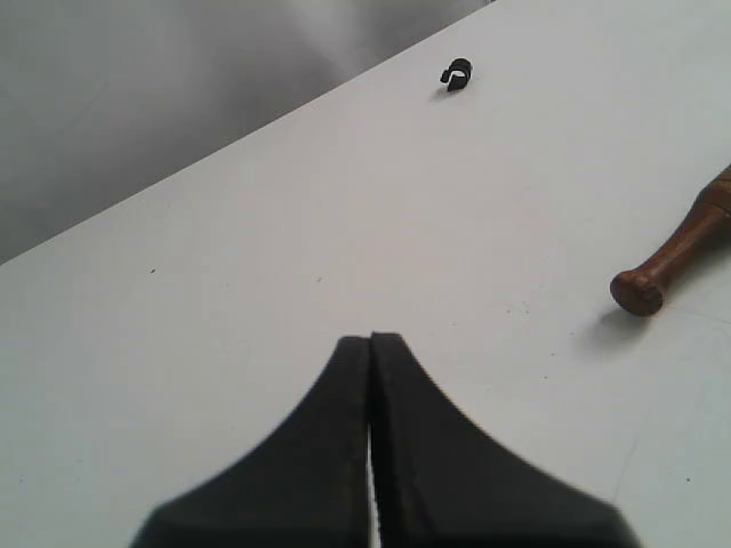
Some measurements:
Depth of the spot at (144,163) from the viewer?
27.6 in
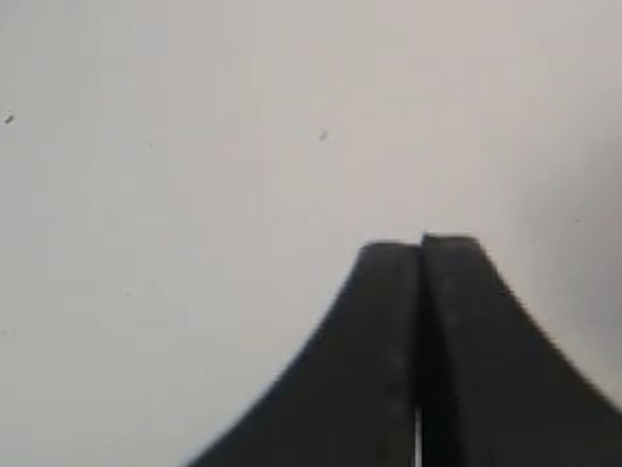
Depth of the spot at (59,457) from the viewer?
14.7 in
